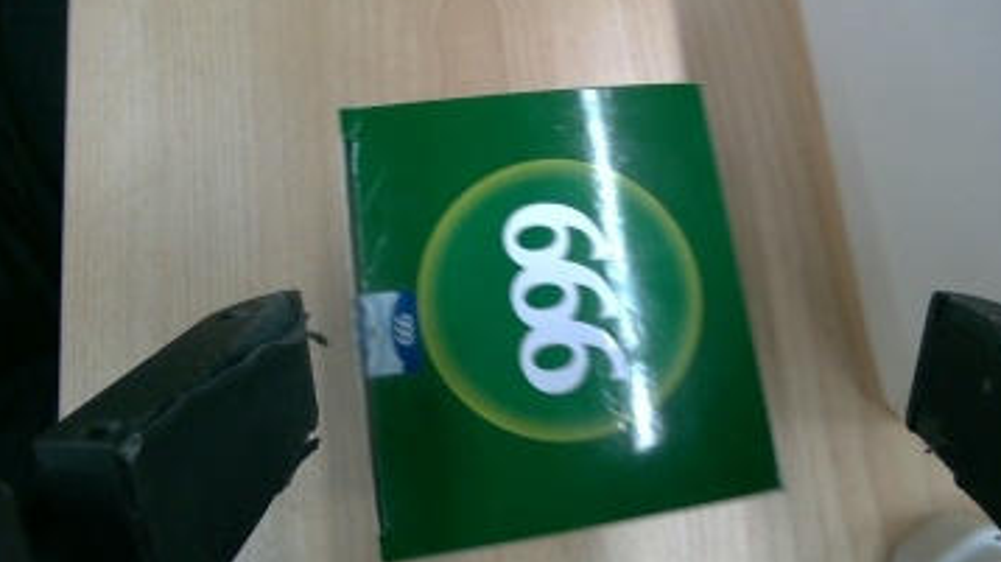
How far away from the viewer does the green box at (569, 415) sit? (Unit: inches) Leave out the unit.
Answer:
4
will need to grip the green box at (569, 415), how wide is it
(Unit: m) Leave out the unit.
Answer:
0.07
